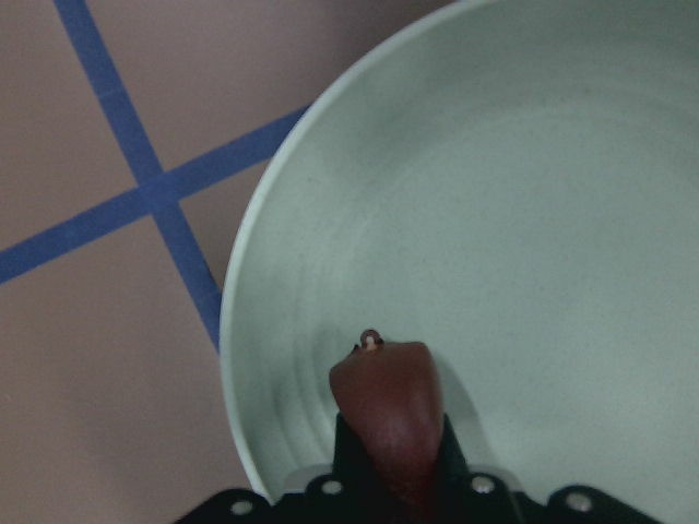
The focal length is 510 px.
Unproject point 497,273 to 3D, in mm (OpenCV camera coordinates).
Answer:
(44, 4, 156)

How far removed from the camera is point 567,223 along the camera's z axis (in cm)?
15.3

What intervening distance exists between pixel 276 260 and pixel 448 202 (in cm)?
5.5

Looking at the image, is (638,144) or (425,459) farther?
(638,144)

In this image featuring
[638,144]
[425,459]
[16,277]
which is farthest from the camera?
[16,277]

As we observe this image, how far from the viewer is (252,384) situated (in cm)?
14.7

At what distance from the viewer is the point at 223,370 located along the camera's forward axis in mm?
142

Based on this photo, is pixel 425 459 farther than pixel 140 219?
No

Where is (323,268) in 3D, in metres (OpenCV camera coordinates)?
(-0.009, 0.002, 0.156)

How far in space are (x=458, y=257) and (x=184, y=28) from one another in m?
0.110

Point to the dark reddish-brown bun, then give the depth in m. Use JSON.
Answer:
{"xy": [388, 404], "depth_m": 0.129}

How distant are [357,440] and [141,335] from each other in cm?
8.2

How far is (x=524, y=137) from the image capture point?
0.491 ft

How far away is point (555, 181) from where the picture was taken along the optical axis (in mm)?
151

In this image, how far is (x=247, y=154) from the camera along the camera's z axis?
6.25 inches

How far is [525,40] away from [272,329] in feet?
0.353

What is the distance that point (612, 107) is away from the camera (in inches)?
5.75

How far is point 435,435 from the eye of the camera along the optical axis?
0.426 ft
